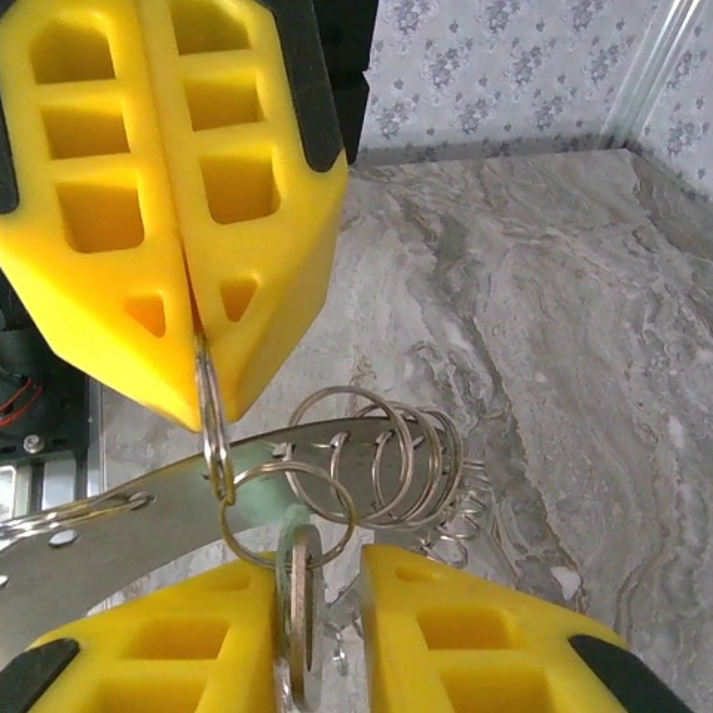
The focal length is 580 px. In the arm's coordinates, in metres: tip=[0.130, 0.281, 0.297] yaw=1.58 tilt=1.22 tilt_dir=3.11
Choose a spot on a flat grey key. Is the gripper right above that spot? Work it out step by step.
Flat grey key: pixel (299, 596)
Where the gripper would land: below the image
Gap right in the image ~ -0.004 m
Gap up in the image ~ -0.010 m (measured parallel to the ground, though from here the point appears above the landing spot)
Image right, in the arm's axes = (cos(yaw), sin(yaw)) = (cos(1.58), sin(1.58)) = (-0.009, 1.000)
Image up, in the arm's axes = (-sin(yaw), cos(yaw)) = (-1.000, -0.009)
Move = gap right * image right + gap up * image up = -0.004 * (-0.009, 1.000) + (-0.010) * (-1.000, -0.009) = (0.010, -0.004) m
New position = tip + move = (0.130, 0.281) + (0.010, -0.004) = (0.140, 0.277) m
Length of the move = sqrt(0.010**2 + (-0.004)**2) = 0.011 m
Lined up (within 0.02 m)? 0.011 < 0.02, so yes
